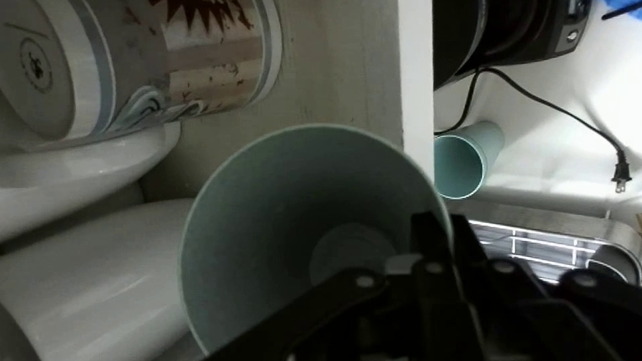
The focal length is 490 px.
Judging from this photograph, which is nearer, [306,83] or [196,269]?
[196,269]

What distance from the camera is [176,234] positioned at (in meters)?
0.316

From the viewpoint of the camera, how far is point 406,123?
247 millimetres

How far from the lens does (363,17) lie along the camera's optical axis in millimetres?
239

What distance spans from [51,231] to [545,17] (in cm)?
56.9

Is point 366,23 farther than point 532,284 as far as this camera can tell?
Yes

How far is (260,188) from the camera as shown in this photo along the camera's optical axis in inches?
7.37

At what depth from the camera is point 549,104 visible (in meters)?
0.649

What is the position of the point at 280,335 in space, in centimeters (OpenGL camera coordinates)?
(-0.8, -3.2, -10.1)

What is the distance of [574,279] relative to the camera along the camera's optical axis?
0.383ft

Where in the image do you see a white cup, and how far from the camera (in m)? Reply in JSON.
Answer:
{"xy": [101, 292], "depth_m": 0.269}

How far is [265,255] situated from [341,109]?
0.316 ft

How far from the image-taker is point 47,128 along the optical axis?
0.224 m

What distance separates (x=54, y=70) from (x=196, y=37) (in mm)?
60

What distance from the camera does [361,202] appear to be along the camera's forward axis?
0.213m

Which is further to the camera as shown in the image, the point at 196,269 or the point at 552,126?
the point at 552,126

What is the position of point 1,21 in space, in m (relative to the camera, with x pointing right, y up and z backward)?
(-0.133, 0.066, -0.215)

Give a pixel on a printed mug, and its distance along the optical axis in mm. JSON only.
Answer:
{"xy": [187, 31], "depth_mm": 228}

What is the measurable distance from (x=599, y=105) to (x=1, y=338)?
2.226ft
